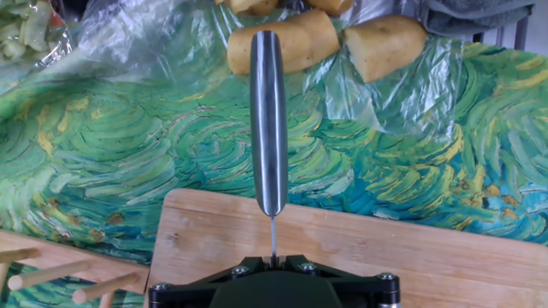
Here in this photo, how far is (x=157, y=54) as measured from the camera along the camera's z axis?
1.156 feet

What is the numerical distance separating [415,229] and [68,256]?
0.296 m

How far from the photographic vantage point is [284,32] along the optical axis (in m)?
0.346

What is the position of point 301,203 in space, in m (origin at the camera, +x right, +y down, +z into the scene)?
(0.022, 0.039, 0.349)

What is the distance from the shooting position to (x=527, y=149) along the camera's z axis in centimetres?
36.1

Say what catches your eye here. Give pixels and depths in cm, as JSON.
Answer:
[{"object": "wooden board", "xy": [360, 249], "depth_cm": 32.8}]

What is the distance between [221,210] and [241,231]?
0.025 m

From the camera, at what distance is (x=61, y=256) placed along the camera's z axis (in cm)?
33.0

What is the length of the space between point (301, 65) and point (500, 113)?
19.2cm

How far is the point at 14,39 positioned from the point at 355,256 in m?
0.348

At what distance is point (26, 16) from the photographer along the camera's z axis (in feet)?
1.083

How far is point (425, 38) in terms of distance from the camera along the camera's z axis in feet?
1.213

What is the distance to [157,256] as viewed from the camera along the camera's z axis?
326mm

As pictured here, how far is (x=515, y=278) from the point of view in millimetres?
326

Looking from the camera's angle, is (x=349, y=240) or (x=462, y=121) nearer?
(x=349, y=240)

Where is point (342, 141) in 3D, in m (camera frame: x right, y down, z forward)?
(0.061, -0.017, 0.358)

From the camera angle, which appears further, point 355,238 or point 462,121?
point 462,121
